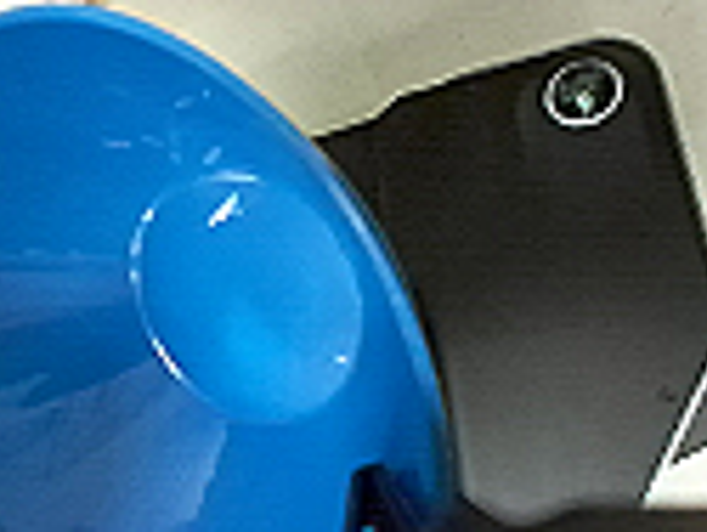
Q: Taking pixel (76,110) as the closer one, how much farther is pixel (274,331)?
(A) 2 inches
(B) 1 inch
A: B
Q: Give the 3D distance separating pixel (229,444) and pixel (76,110). Roughly is fine.
A: 5 inches
Q: How far back is pixel (658,104) relative to the blue bowl @ (144,302), as seen by the camera?
(A) 8 inches
(B) 4 inches
A: A
Q: What distance separates pixel (602,399) from the camera?
(A) 5 inches
(B) 9 inches
(C) 15 inches
A: C
Q: Tell me the distance from the camera to pixel (229,444).
(A) 5 inches
(B) 11 inches
(C) 17 inches
(D) 7 inches
A: D
Q: Figure out whether pixel (692,387) or pixel (393,302) is nearer the camera.
(A) pixel (692,387)
(B) pixel (393,302)
A: B
